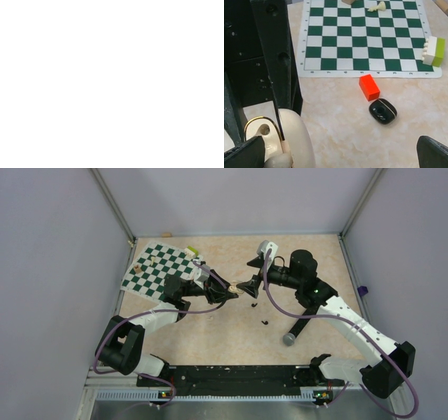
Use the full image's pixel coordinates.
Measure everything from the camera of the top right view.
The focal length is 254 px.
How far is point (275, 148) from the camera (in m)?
0.16
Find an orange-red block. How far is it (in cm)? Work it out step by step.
Location: (369, 87)
Endpoints: (363, 75), (375, 99)
Apparent size = √((375 - 363)² + (99 - 75)²) = 27 px
Actual size ≈ 5.7 cm
Distance from the camera = focal length × actual size / apparent size = 254 × 5.7 / 27 = 53.6 cm
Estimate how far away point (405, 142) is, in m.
0.49
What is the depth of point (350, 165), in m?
0.46
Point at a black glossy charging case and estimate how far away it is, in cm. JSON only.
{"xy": [382, 111], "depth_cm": 49.7}
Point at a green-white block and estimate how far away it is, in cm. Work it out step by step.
Location: (434, 51)
Endpoints: (431, 65), (436, 37)
Apparent size = √((436 - 431)² + (65 - 37)²) = 28 px
Actual size ≈ 6.9 cm
Distance from the camera = focal length × actual size / apparent size = 254 × 6.9 / 28 = 62.6 cm
